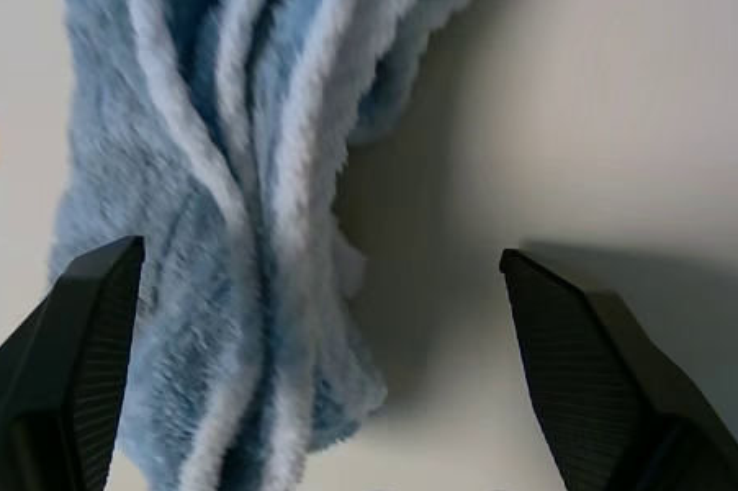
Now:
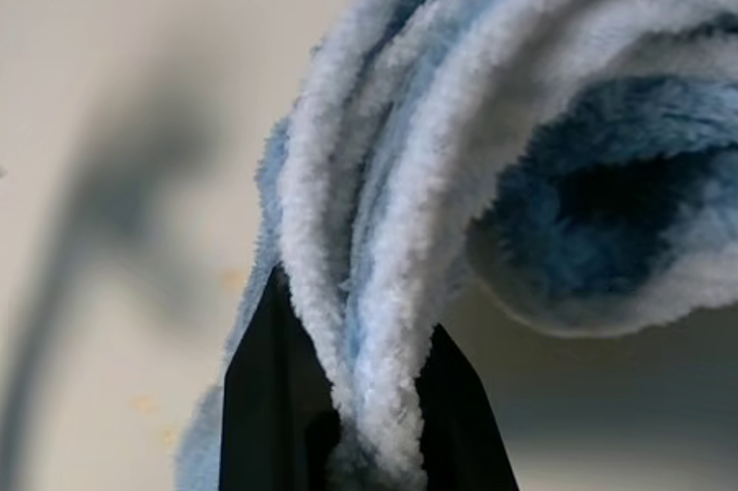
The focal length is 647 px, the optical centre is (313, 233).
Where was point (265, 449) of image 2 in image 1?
on the gripper
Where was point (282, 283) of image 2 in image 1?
on the gripper
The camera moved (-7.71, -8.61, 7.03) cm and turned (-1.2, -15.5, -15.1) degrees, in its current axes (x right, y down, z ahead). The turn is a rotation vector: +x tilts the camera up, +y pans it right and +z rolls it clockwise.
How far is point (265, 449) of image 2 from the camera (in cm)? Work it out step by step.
Match in image 1: it moves with the camera, so can't triangulate
Estimated depth ≈ 8.2 cm
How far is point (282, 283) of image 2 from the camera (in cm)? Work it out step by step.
Match in image 1: it moves with the camera, so can't triangulate
Estimated depth ≈ 10.5 cm
